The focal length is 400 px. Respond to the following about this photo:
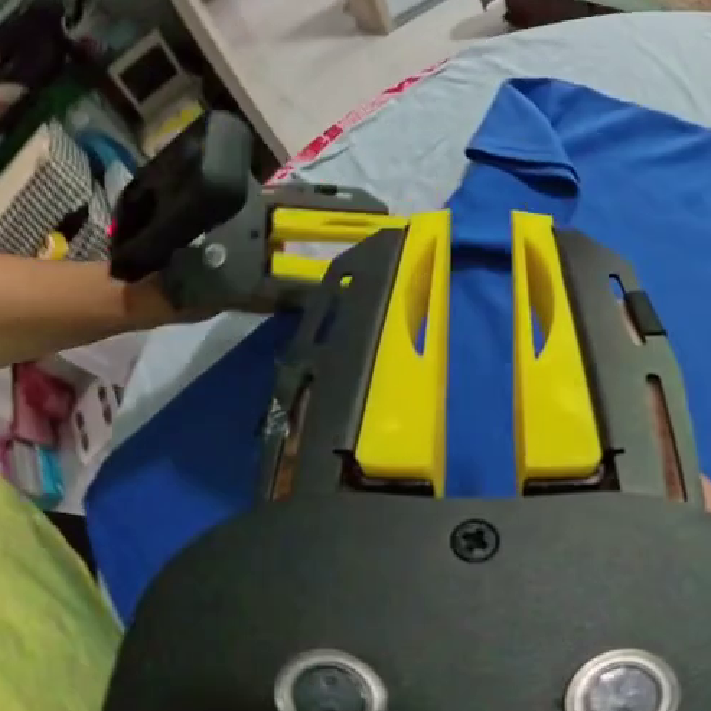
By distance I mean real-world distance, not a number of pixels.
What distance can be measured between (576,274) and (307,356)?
63 mm

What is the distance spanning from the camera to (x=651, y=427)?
0.058 metres

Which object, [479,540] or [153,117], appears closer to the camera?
[479,540]

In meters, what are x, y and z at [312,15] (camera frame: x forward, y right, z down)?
(2.174, -0.482, -2.279)

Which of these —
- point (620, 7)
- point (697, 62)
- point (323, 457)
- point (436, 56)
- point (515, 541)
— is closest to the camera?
point (515, 541)

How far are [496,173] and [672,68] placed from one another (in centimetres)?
27.6

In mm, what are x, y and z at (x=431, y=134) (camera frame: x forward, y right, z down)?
(374, 73, -231)

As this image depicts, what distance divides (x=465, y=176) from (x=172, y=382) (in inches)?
14.04

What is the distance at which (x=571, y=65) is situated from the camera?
0.330m

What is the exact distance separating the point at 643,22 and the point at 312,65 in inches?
82.54

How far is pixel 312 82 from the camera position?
1.840 metres

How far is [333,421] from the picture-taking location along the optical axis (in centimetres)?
7.6

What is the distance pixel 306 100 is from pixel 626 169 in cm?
196.1

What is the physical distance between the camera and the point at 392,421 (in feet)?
0.242

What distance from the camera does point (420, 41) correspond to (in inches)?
64.28

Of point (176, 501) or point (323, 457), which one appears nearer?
point (323, 457)

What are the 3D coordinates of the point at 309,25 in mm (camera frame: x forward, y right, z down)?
(2125, -473, -2125)

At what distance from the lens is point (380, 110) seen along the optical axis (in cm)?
41.8

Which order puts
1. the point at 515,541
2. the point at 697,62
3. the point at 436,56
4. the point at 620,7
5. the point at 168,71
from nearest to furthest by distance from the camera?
the point at 515,541 < the point at 697,62 < the point at 620,7 < the point at 168,71 < the point at 436,56

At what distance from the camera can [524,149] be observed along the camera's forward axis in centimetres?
30.8

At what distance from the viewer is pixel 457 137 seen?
35.9 centimetres

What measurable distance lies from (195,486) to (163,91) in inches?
62.54

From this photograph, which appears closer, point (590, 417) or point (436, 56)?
point (590, 417)
